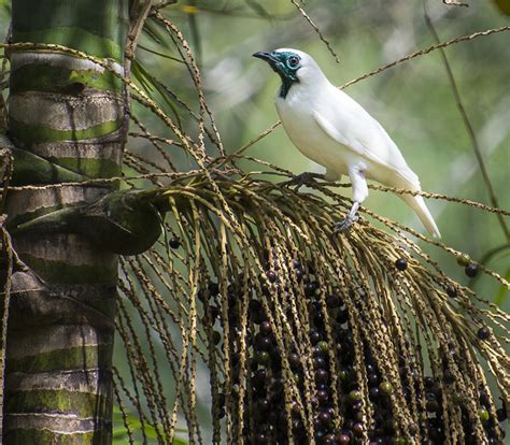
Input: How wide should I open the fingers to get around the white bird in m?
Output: 0.10 metres
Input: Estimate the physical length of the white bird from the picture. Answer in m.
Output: 0.26 metres
